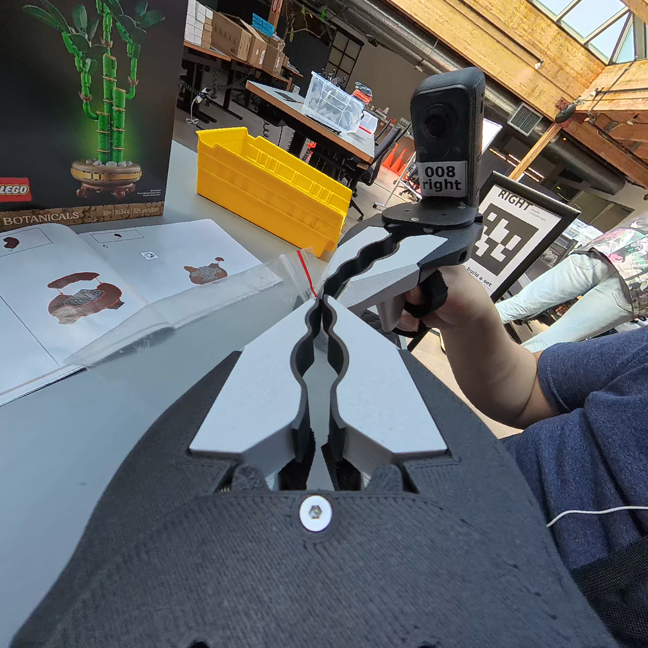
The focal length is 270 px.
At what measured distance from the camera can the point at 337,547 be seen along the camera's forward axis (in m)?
0.046

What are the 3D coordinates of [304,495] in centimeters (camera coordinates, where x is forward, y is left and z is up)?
(5.2, 0.4, -3.3)

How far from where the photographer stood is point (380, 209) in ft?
14.090

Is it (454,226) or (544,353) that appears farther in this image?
(544,353)

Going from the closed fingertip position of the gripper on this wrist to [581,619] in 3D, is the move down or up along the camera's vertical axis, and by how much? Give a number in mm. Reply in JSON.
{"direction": "down", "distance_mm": 59}

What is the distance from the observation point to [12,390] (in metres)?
0.199

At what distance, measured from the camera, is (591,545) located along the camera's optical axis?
21.0cm

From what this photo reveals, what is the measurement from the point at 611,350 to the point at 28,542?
522 mm

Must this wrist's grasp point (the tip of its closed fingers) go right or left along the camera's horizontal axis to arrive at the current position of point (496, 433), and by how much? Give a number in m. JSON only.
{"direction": "right", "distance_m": 0.872}

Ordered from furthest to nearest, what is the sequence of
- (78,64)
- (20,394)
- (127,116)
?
(127,116)
(78,64)
(20,394)

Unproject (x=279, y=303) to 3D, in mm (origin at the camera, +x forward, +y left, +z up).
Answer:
(405, 66, 30)

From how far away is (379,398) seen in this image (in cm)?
7.8

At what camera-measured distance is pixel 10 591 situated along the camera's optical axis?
0.142 m

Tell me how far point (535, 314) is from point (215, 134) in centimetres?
247.8

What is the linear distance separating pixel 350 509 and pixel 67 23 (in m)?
0.397

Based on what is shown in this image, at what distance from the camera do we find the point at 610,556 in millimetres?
195

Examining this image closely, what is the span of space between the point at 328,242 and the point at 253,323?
0.260 meters

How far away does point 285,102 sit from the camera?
1.464 metres

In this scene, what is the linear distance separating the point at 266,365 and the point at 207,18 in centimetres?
390.8

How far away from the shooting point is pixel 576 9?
4636mm

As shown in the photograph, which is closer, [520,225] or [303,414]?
[303,414]

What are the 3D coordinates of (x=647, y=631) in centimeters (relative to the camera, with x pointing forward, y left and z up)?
(16.6, -19.7, -18.7)

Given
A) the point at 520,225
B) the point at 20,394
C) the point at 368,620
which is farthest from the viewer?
the point at 520,225

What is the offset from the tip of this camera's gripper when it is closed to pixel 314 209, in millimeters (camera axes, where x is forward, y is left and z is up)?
(342, 16, 195)

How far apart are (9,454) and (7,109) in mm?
277

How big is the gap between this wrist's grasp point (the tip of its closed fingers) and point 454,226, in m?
0.116

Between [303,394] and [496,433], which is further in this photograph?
[496,433]
